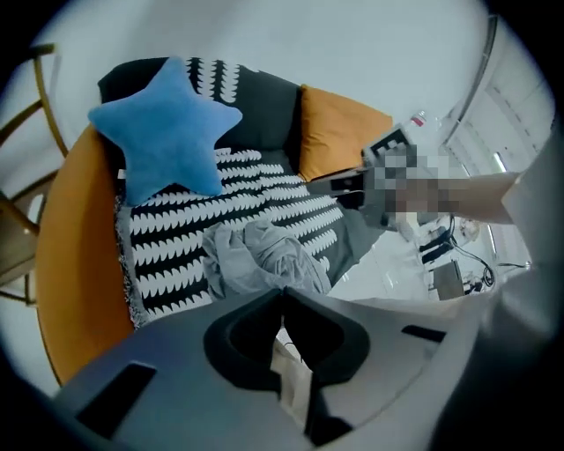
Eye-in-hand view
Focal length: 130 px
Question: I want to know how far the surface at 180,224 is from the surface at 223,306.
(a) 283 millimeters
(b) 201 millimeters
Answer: a

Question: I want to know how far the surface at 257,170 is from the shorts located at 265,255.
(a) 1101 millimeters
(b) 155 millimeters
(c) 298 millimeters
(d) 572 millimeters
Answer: c

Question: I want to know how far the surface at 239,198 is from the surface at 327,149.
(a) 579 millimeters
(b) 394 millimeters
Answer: b

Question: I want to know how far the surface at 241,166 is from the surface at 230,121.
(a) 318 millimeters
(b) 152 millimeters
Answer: b

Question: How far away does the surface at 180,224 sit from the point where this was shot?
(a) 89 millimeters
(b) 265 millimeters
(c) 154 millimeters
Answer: b

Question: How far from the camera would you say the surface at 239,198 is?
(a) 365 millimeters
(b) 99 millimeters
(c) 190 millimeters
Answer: a

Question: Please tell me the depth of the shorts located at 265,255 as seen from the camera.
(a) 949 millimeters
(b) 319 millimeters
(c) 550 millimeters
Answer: b

